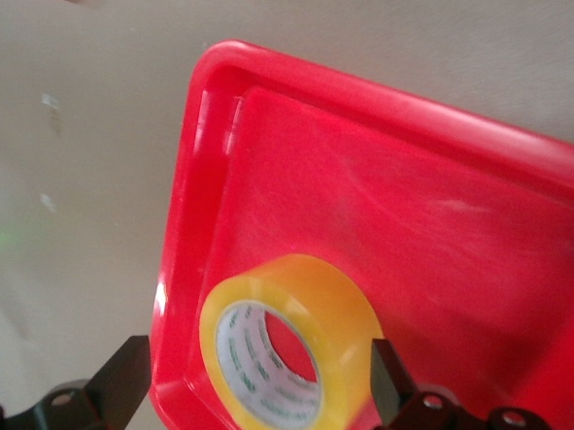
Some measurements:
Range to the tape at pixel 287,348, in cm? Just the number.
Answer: 27.6
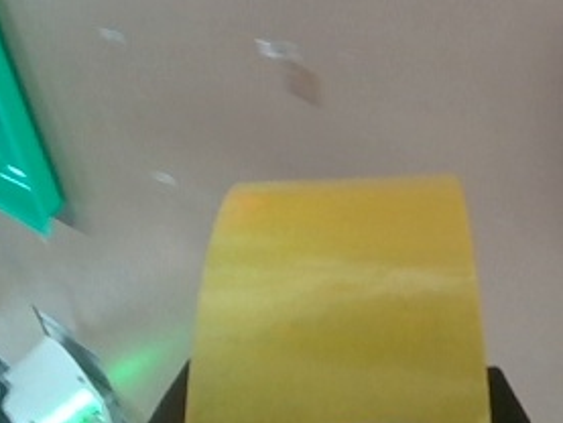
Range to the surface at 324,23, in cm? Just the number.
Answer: 42.8
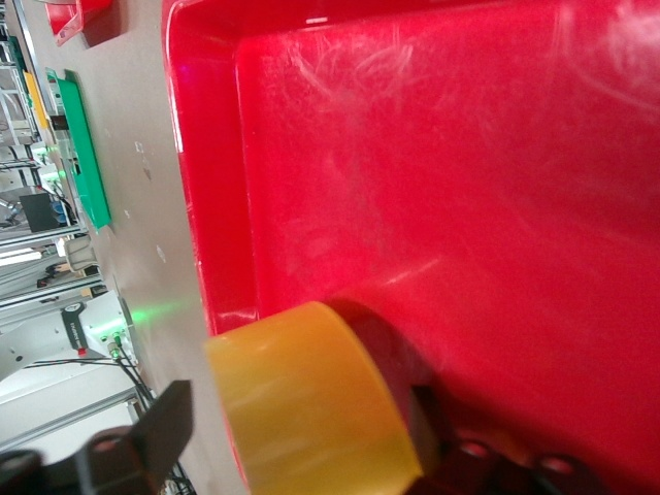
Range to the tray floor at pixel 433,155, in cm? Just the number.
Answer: 11.5
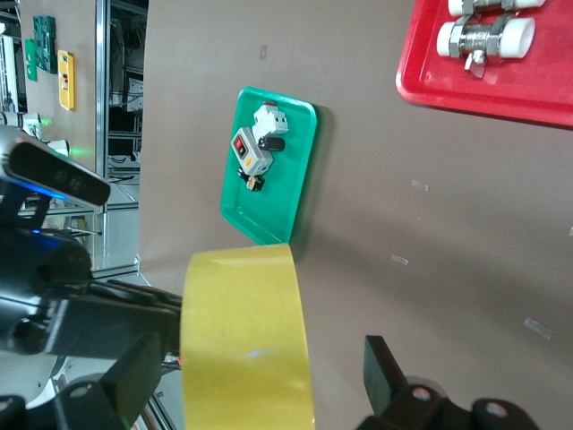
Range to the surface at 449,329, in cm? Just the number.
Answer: 52.4
